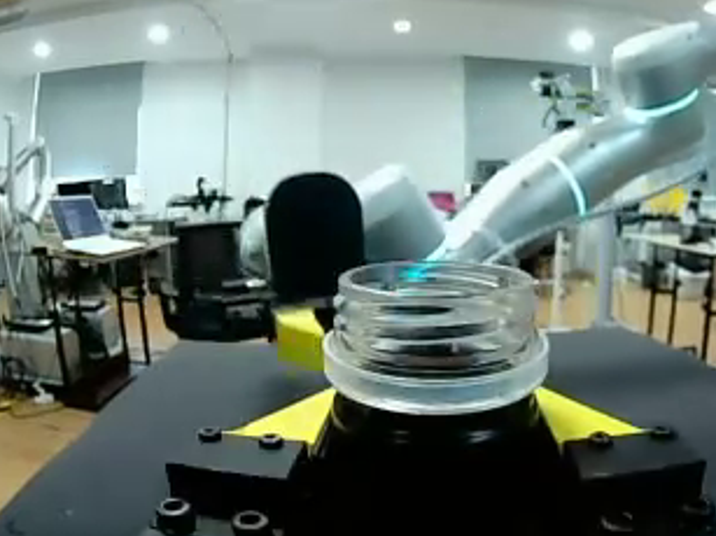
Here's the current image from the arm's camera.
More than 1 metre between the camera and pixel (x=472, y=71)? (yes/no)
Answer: yes
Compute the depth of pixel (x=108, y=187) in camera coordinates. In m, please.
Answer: 3.66
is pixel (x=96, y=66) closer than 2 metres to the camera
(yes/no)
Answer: no
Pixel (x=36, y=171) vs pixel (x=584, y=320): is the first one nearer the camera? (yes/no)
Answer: yes
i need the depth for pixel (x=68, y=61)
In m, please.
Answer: 3.44
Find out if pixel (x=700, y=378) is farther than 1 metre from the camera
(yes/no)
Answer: no
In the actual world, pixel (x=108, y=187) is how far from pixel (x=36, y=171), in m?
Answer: 1.36
